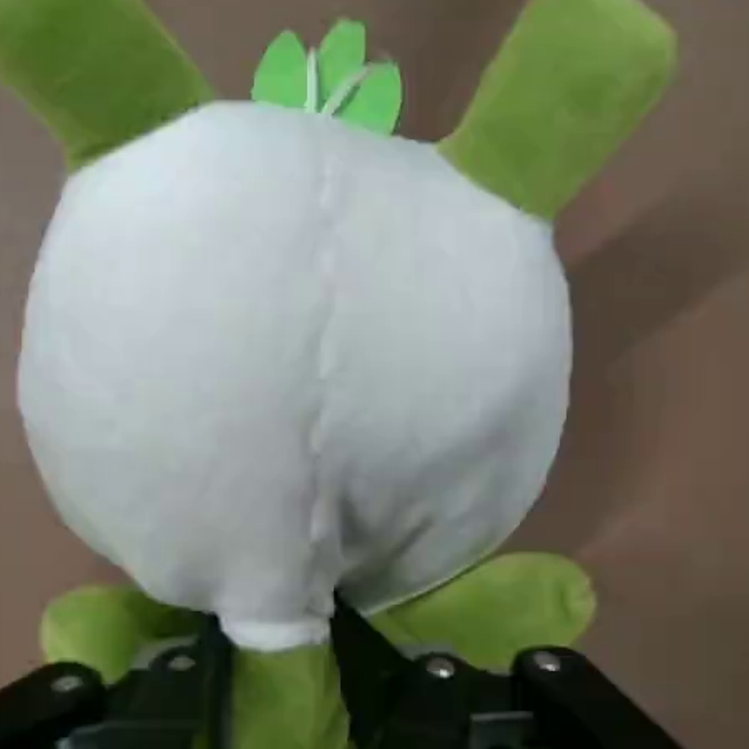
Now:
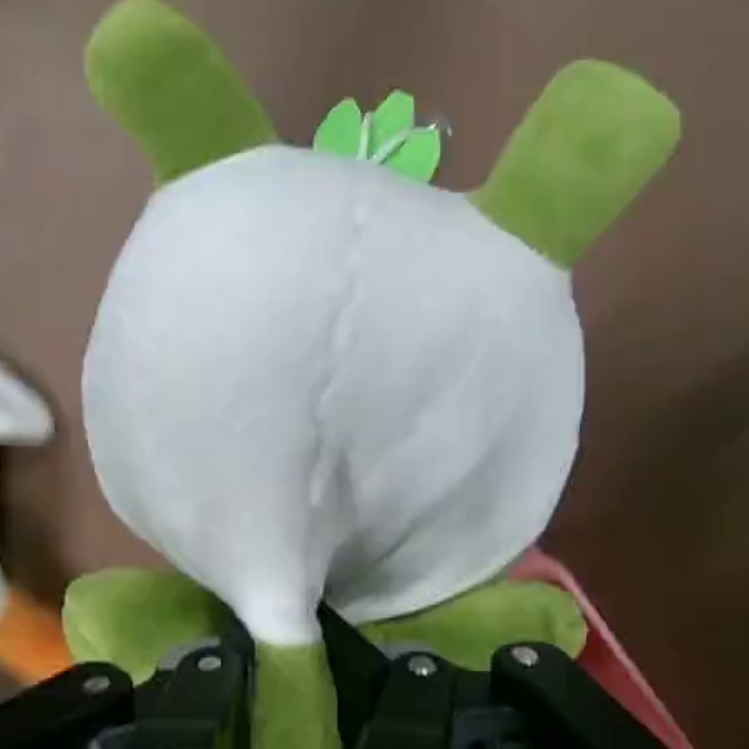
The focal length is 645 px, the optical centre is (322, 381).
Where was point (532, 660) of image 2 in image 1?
on the gripper
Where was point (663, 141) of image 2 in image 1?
moved
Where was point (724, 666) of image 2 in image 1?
out of view
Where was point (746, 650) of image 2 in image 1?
out of view
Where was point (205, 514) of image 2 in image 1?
moved
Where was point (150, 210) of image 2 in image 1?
moved
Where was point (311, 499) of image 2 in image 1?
moved
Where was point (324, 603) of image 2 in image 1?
on the gripper
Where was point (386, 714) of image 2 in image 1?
on the gripper
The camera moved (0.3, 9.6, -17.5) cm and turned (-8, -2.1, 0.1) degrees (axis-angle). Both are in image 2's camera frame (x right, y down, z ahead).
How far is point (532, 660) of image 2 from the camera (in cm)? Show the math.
Match in image 1: it moves with the camera, so can't triangulate
Depth ≈ 10.2 cm
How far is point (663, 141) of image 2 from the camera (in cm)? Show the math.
Match in image 1: it moved, so can't triangulate
Depth ≈ 12.7 cm
